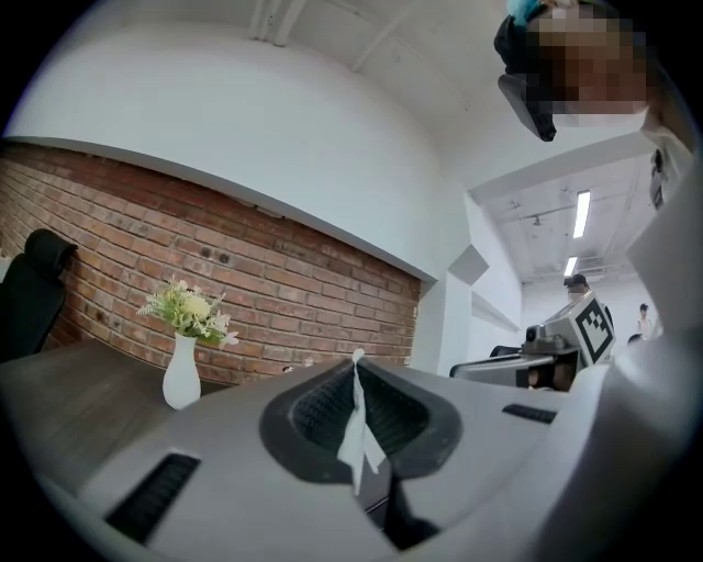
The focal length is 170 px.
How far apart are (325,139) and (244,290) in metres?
0.757

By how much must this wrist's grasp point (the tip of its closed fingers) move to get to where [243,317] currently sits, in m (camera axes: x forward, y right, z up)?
(0.418, -0.400, -0.081)

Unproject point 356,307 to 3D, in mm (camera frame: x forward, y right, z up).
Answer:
(792, 21, -132)

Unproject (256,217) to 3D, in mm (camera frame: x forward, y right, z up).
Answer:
(584, -380, 251)

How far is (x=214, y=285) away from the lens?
48.6 cm

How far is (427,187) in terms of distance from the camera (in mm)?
1071

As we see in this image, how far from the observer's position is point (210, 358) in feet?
1.455

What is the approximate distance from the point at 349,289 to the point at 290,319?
30.5cm

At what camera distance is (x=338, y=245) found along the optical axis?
0.777m

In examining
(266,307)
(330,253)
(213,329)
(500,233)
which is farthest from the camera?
(500,233)

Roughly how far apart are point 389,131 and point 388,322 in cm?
130.6

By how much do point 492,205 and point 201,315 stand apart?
3.275 meters

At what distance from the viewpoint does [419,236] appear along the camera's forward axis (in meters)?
0.914

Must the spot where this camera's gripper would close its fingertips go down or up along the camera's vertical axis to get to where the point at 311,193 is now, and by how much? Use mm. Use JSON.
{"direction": "up", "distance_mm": 387}

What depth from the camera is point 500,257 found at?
212.2 cm

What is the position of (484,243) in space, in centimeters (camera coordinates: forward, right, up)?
(101.2, 97.6, 27.7)

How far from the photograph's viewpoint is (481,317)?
71.29 inches

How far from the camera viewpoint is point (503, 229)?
2.367 metres

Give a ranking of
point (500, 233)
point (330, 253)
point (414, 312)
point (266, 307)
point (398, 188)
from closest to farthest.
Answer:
point (266, 307) → point (330, 253) → point (398, 188) → point (414, 312) → point (500, 233)

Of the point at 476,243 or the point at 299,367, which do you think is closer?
the point at 299,367

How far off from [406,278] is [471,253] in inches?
17.30

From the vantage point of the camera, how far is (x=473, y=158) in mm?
991

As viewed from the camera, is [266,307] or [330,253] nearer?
[266,307]

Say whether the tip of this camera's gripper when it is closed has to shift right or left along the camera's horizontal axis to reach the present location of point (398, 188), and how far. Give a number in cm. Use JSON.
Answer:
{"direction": "right", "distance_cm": 26.0}

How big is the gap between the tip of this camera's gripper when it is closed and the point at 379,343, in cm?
79.7

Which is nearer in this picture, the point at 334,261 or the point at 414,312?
the point at 334,261

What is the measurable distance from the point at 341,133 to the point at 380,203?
1.440 ft
